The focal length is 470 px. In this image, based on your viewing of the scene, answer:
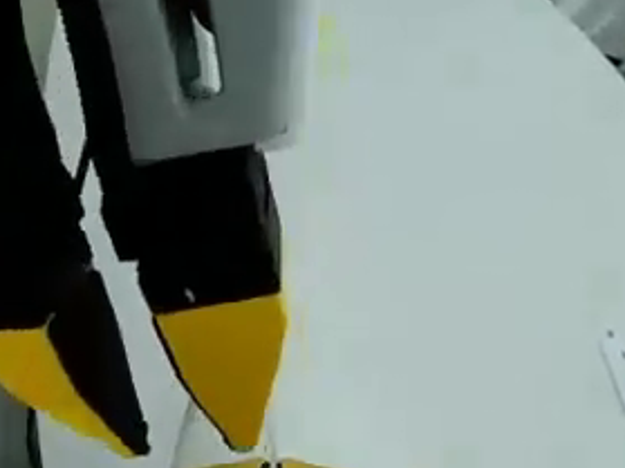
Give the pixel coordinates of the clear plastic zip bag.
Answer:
[196,431]

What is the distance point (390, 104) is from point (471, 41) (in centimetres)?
31.4

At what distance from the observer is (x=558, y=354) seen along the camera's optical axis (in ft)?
1.484

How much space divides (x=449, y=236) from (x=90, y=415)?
45.8 cm

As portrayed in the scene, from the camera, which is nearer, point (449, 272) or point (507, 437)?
point (507, 437)

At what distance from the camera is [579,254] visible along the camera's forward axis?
546 mm

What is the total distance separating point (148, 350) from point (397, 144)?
370 millimetres

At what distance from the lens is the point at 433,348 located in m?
0.420

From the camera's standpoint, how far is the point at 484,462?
370 mm

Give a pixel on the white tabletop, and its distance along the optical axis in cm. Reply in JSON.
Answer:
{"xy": [489, 218], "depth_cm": 53.2}

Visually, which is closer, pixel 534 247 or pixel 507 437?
pixel 507 437

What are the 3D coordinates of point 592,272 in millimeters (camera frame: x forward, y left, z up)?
(535, -363, -49)

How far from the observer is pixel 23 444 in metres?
0.295

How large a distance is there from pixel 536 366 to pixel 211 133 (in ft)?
1.557

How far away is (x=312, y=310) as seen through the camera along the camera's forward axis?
1.348 ft

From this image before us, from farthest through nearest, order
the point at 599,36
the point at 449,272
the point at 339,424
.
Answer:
the point at 599,36 → the point at 449,272 → the point at 339,424

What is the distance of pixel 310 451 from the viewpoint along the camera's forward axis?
34.3 centimetres

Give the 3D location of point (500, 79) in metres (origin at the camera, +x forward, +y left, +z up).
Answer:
(0.725, -0.321, 0.257)

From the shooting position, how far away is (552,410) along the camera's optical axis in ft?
1.356
